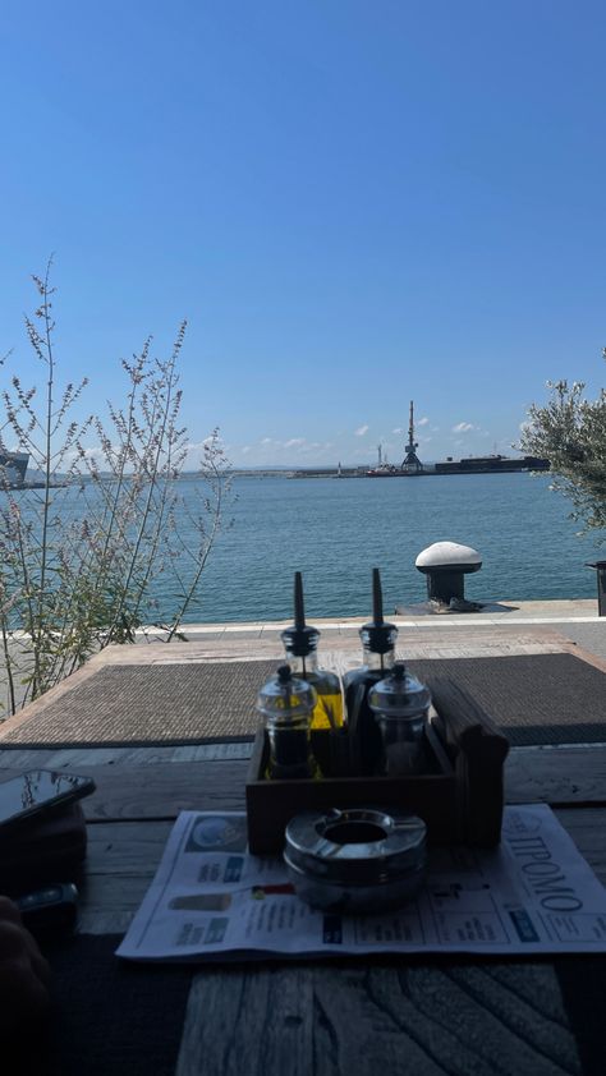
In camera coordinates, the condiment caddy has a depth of ninety centimetres.
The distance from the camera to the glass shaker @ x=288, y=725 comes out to eighty-six centimetres.
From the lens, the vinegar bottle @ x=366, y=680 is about ninety-one centimetres away.
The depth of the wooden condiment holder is eighty-five centimetres.
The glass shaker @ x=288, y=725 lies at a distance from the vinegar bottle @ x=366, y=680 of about nine centimetres.
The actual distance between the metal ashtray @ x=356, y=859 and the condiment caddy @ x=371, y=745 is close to sixteen centimetres.
